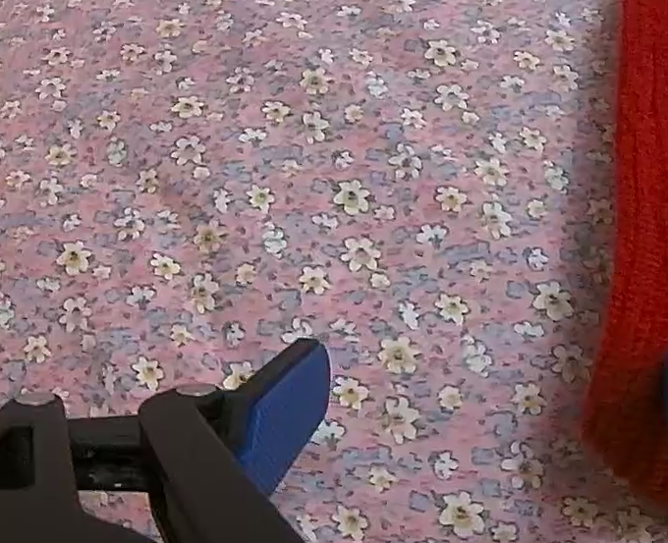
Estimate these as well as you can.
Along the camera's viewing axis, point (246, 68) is 26.2cm out.
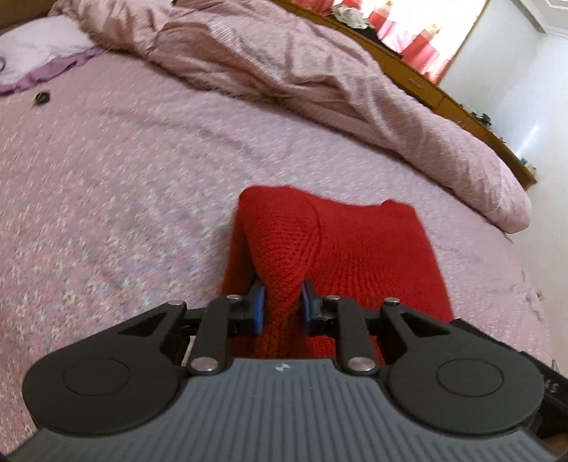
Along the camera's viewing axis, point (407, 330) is 7.5cm out.
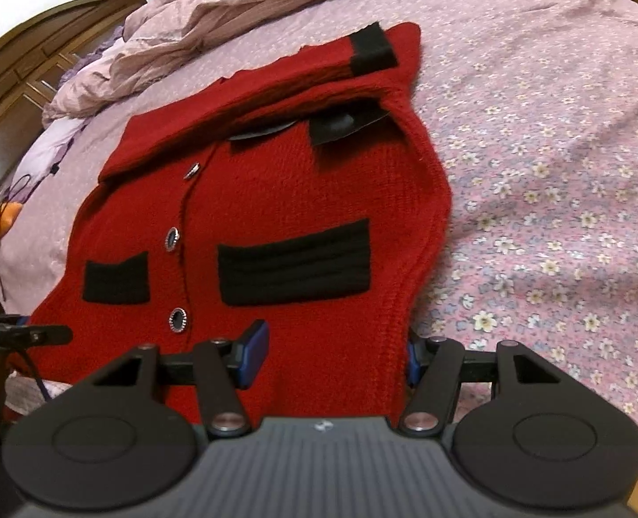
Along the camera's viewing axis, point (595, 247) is 13.7cm out.
